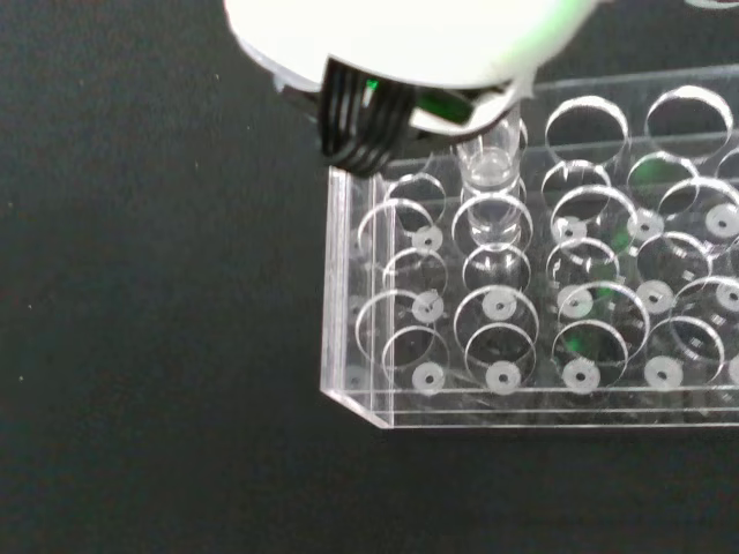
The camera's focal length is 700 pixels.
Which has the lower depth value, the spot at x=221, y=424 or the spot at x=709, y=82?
spot at x=709, y=82
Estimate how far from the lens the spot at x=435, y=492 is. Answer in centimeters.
22.4
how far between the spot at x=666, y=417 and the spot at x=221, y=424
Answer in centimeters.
14.5
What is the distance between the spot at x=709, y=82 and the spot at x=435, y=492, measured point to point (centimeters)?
14.1
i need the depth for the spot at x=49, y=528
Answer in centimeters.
24.5
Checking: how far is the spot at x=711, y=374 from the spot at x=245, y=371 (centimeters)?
15.2
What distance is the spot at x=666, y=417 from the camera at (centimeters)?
21.7
